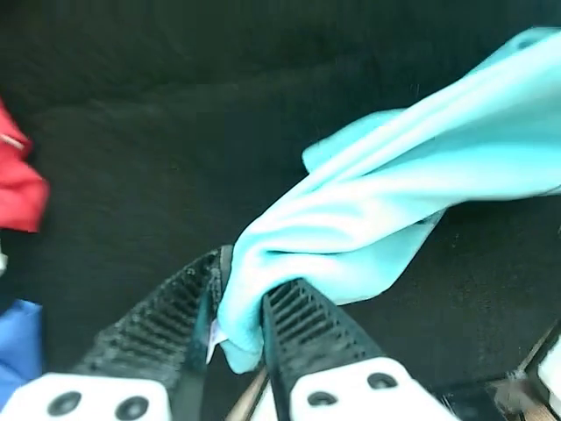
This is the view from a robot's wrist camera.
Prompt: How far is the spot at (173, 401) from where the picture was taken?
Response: 76 mm.

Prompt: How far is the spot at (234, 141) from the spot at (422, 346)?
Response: 186 mm.

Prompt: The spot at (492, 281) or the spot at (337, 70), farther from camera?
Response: The spot at (492, 281).

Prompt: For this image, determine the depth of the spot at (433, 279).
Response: 259 mm.

